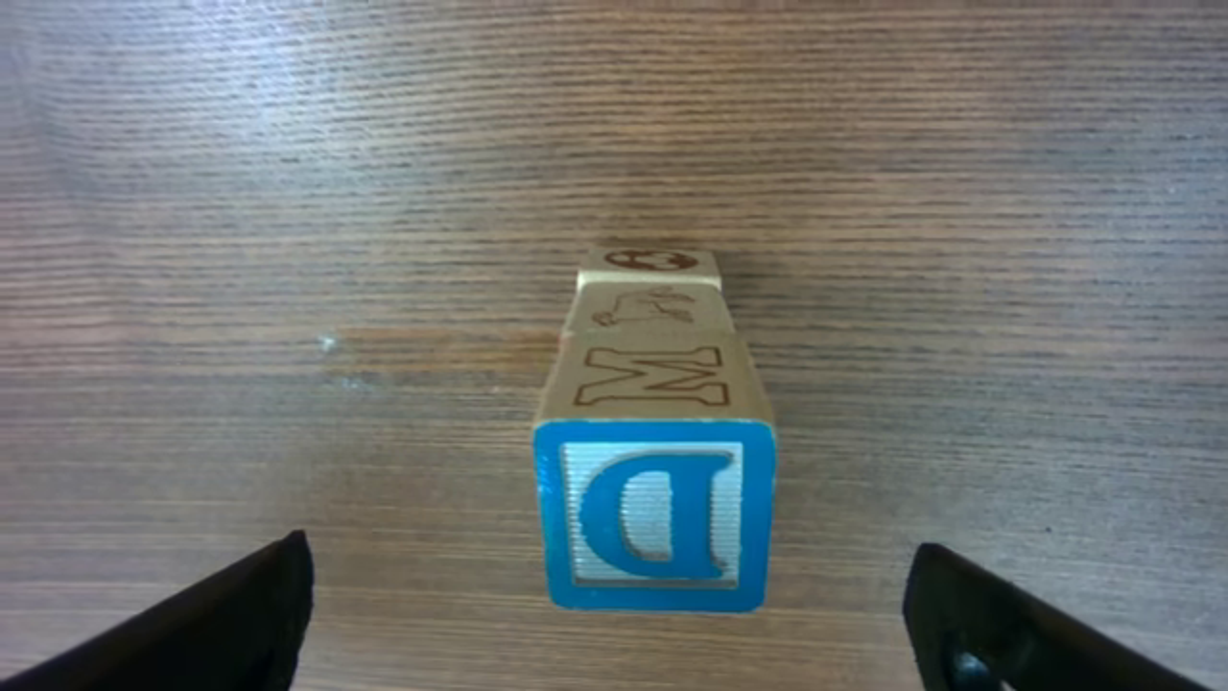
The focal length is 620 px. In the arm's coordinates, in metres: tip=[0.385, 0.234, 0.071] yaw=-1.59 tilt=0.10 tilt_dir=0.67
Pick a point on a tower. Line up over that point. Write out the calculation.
Tower: pixel (653, 503)
Where the gripper would land: (606, 572)
Error right in the image ~ 0.007 m
Error up in the image ~ 0.018 m
Image right, in the arm's axes = (cos(yaw), sin(yaw)) = (cos(-1.59), sin(-1.59)) = (-0.019, -1.000)
Image up, in the arm's axes = (-sin(yaw), cos(yaw)) = (1.000, -0.019)
Move = error right * image right + error up * image up = 0.007 * (-0.019, -1.000) + 0.018 * (1.000, -0.019) = (0.018, -0.007) m
Goal = tip + move = (0.385, 0.234) + (0.018, -0.007) = (0.403, 0.227) m
Distance to move = sqrt(0.018**2 + (-0.007)**2) = 0.019 m
Lined up to begin with (within 0.02 m)? 0.019 < 0.02, so yes
